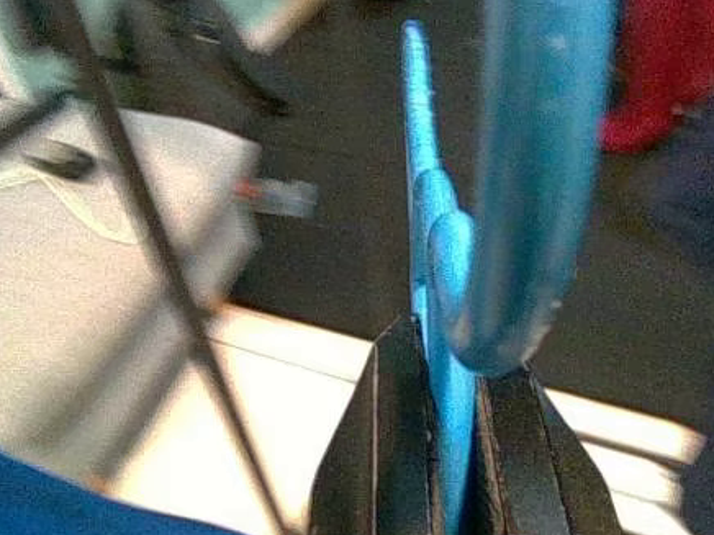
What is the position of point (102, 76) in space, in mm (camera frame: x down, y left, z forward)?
(-96, 127, 334)

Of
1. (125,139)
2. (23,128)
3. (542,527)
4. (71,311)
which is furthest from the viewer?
(23,128)

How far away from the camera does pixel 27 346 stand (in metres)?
0.746

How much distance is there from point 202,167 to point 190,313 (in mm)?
534

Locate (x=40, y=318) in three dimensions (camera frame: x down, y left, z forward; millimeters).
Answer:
(57, 361, 771)

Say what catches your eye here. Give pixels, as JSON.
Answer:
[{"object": "rail post", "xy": [141, 197]}]

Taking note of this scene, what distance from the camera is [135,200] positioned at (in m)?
0.386

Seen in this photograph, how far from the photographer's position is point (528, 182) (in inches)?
2.78

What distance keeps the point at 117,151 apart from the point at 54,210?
0.589 metres

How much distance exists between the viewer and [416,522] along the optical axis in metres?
0.067

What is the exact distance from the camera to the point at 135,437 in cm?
106.1

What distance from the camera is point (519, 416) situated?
0.076 metres

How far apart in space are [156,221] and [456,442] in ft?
1.167

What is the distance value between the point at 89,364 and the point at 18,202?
28.5 centimetres

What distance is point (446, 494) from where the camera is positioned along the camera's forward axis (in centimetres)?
7.4

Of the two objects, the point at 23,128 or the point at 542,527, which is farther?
the point at 23,128

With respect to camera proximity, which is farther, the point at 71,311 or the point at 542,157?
the point at 71,311

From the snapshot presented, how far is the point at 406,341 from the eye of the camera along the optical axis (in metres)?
0.087
